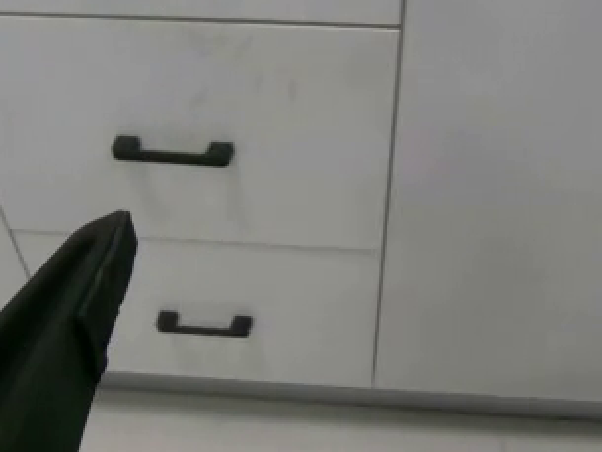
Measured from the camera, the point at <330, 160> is 55.1 cm away.
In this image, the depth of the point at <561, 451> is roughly 74.1 cm.
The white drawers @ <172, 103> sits 54.0 cm from the camera.
